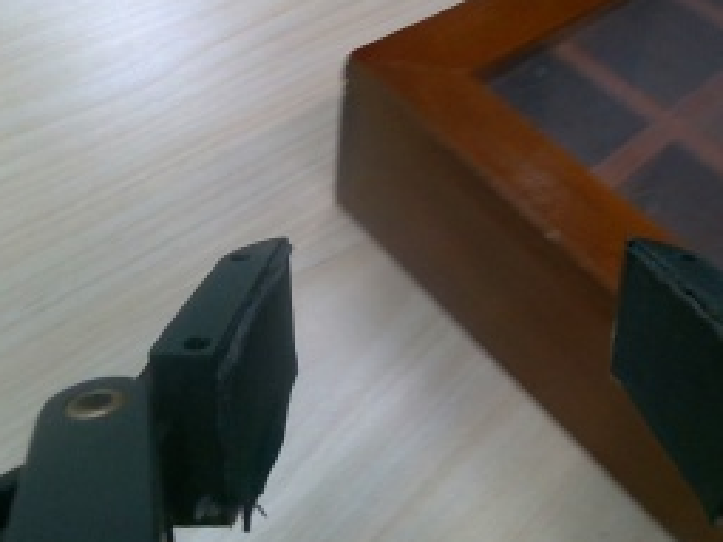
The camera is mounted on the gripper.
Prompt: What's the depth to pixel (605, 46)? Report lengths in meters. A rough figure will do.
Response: Around 0.19 m

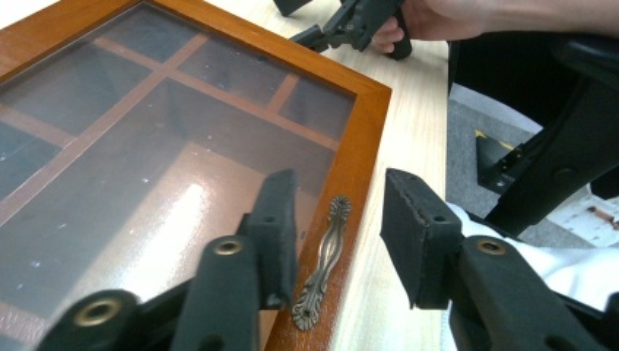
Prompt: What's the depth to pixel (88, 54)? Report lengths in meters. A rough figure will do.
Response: Around 0.18 m

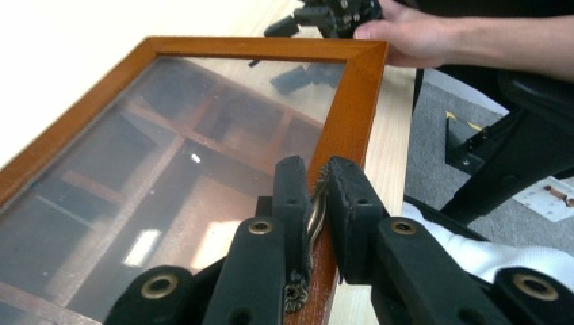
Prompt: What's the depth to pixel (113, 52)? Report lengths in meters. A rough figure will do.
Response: Around 0.31 m

